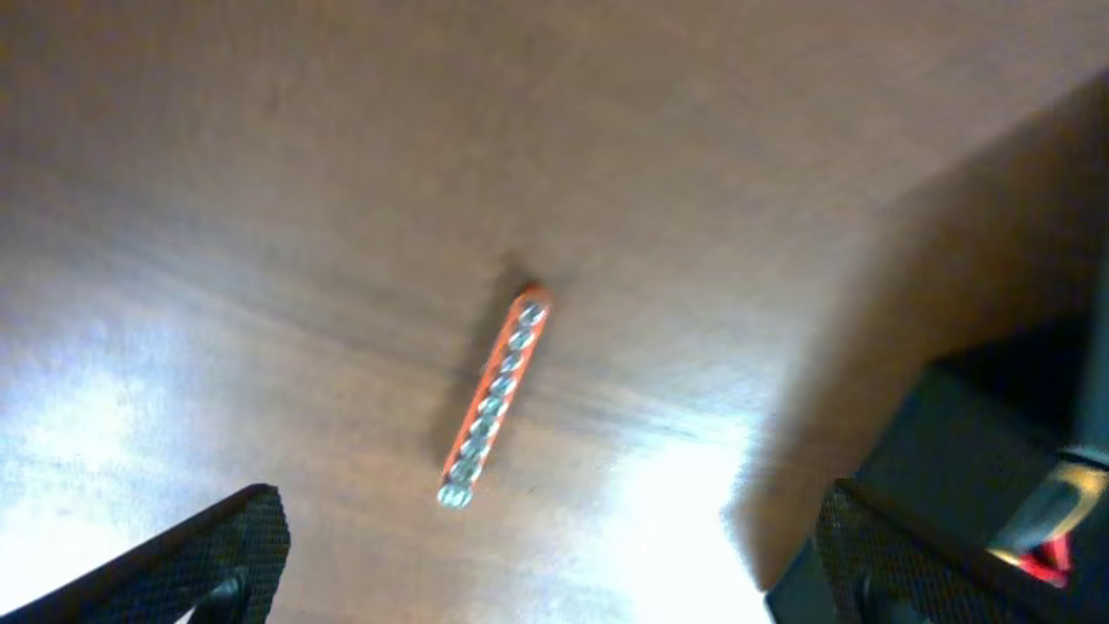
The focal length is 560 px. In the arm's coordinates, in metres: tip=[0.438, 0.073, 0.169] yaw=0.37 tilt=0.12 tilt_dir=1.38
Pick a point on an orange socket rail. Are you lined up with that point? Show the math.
Orange socket rail: at (529, 311)
Going straight down, the gripper lands at: (531, 251)
Error right in the image ~ -0.001 m
Error up in the image ~ -0.025 m
Image right, in the arm's axes = (cos(yaw), sin(yaw)) = (cos(0.37), sin(0.37)) = (0.932, 0.362)
Image up, in the arm's axes = (-sin(yaw), cos(yaw)) = (-0.362, 0.932)
Move = error right * image right + error up * image up = -0.001 * (0.932, 0.362) + (-0.025) * (-0.362, 0.932) = (0.008, -0.024) m
New position = tip + move = (0.438, 0.073) + (0.008, -0.024) = (0.446, 0.049) m
Length of the move = sqrt(0.008**2 + (-0.024)**2) = 0.025 m
Lined up (within 0.02 m)? 0.025 >= 0.02, so no
